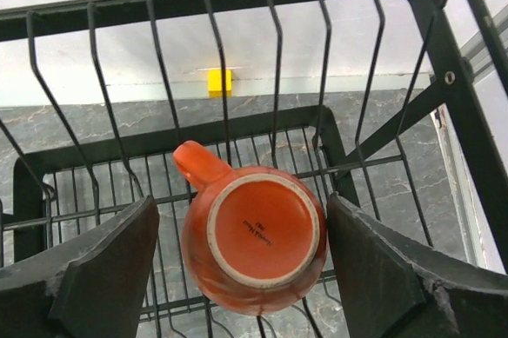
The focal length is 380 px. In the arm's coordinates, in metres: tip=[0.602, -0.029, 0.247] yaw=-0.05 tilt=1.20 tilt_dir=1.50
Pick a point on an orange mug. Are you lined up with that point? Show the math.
Orange mug: pixel (256, 226)
Where the gripper would land if lowered straight down: (241, 204)
Error right in the picture ≈ 0.004 m
Error up in the picture ≈ -0.012 m
Picture right, in the arm's axes = (cos(yaw), sin(yaw)) = (cos(-0.05), sin(-0.05)) = (0.999, -0.050)
Picture up, in the arm's axes = (-sin(yaw), cos(yaw)) = (0.050, 0.999)
Move = error right × picture right + error up × picture up = 0.004 × (0.999, -0.050) + (-0.012) × (0.050, 0.999) = (0.003, -0.012) m
Target = tip + move = (0.602, -0.029) + (0.003, -0.012) = (0.605, -0.041) m
Distance to move = √(0.003² + (-0.012)²) = 0.012 m
Lined up (within 0.02 m)? 0.012 < 0.02, so yes
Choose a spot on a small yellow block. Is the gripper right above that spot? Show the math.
Small yellow block: pixel (212, 82)
Where the gripper would land if lowered straight down: (241, 204)
Error right in the picture ≈ -0.023 m
Error up in the picture ≈ 0.181 m
Picture right, in the arm's axes = (cos(yaw), sin(yaw)) = (cos(-0.05), sin(-0.05)) = (0.999, -0.050)
Picture up, in the arm's axes = (-sin(yaw), cos(yaw)) = (0.050, 0.999)
Move = error right × picture right + error up × picture up = -0.023 × (0.999, -0.050) + 0.181 × (0.050, 0.999) = (-0.014, 0.182) m
Target = tip + move = (0.602, -0.029) + (-0.014, 0.182) = (0.588, 0.153) m
Distance to move = √((-0.014)² + 0.182²) = 0.183 m
Lined up (within 0.02 m)? 0.183 ≥ 0.02, so no
